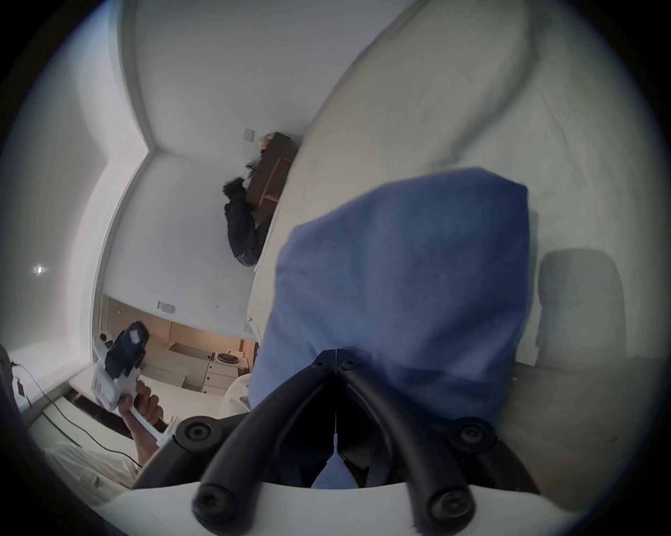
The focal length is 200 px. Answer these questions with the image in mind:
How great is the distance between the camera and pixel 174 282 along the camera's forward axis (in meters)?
1.736

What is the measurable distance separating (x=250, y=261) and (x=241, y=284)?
1.667 feet

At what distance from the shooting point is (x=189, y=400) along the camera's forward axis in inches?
62.34

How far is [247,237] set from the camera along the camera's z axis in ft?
5.578

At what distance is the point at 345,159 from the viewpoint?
284 mm

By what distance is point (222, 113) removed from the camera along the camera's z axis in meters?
1.216

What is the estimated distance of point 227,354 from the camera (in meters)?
3.665

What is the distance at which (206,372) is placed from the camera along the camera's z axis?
8.900 ft

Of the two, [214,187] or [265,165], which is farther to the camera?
[214,187]

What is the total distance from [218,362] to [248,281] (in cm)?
239.3

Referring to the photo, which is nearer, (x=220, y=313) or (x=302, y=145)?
(x=302, y=145)

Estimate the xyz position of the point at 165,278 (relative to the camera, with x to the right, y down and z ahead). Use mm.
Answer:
(-1909, 112, 1687)

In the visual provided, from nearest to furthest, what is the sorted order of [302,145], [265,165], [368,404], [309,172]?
1. [368,404]
2. [309,172]
3. [302,145]
4. [265,165]

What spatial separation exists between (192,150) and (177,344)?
4003mm

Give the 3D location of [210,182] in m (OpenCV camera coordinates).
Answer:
(-1.529, -1.048, 1.958)

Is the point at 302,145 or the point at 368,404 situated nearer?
the point at 368,404

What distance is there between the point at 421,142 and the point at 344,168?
0.162 m

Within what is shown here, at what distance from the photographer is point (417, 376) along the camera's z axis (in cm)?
8.1

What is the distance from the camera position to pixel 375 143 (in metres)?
0.208

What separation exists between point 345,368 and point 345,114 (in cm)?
52.9

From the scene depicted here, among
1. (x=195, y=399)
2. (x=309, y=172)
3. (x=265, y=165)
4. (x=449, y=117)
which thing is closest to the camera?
(x=449, y=117)

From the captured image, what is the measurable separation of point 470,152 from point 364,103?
1.075ft

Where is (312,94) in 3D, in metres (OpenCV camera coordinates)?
(-0.168, -1.238, 1.048)
